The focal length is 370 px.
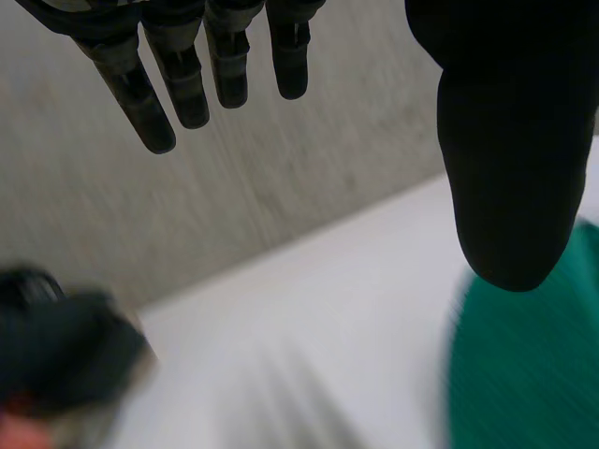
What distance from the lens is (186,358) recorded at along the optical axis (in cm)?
45.5

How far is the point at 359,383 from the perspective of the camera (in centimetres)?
31.5

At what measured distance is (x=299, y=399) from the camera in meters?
0.322

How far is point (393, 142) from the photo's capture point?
31.70 inches

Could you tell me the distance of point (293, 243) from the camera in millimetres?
761

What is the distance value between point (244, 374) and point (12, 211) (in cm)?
49.8

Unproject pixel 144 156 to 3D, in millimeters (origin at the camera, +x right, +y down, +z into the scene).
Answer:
(-275, -126, 647)

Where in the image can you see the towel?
[524, 373]

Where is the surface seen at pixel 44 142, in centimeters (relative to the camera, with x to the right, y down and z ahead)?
(-41.8, -13.9, 59.5)

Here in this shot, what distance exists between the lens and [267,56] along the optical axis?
0.687m

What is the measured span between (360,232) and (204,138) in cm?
33.5

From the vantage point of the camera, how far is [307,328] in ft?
1.395

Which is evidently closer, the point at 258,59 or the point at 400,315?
the point at 400,315

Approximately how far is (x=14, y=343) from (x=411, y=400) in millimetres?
325

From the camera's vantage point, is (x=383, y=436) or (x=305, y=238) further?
(x=305, y=238)

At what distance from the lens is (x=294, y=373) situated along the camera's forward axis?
1.171 feet

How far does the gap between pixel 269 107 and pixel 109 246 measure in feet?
1.280

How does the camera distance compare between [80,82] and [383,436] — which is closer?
[383,436]
